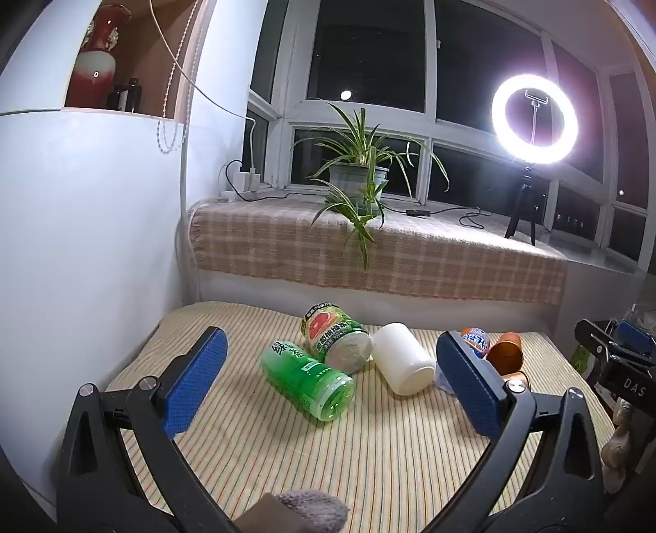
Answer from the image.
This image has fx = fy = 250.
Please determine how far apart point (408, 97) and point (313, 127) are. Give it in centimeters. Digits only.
48.4

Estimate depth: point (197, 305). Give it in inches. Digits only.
19.3

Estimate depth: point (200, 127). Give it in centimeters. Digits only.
46.2

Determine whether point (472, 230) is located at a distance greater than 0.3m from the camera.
yep

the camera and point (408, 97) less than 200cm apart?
yep

